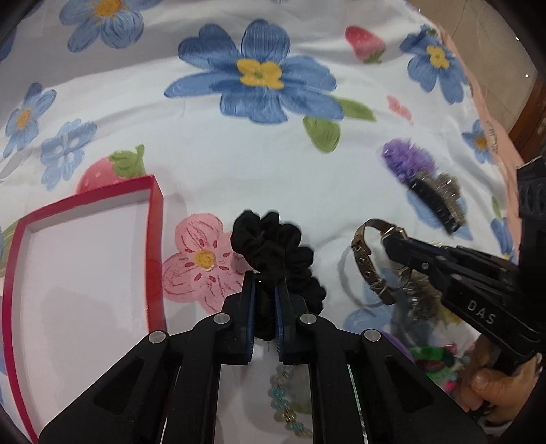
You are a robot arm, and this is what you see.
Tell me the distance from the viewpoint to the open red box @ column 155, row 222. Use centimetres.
14.2 centimetres
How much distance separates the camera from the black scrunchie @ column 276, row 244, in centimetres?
13.0 centimetres
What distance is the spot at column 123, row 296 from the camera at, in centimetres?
12.5 centimetres
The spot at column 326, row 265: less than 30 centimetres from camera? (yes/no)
yes
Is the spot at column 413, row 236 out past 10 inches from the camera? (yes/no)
no
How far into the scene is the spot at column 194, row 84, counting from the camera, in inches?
9.4 inches
